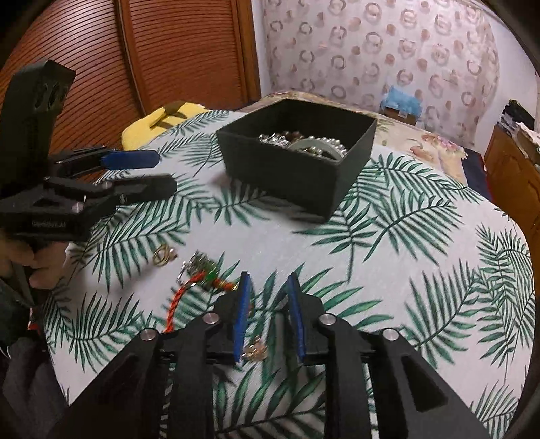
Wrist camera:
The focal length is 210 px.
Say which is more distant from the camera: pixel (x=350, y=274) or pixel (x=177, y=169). pixel (x=177, y=169)
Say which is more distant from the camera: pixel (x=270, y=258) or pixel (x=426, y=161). pixel (x=426, y=161)
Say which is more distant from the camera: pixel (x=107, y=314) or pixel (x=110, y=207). pixel (x=107, y=314)
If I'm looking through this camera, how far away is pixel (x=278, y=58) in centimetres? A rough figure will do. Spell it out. one hundred sixty-five centimetres
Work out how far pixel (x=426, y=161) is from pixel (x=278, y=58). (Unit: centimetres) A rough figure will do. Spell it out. one hundred eighty-four centimetres
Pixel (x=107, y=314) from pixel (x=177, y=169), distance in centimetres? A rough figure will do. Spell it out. twenty centimetres
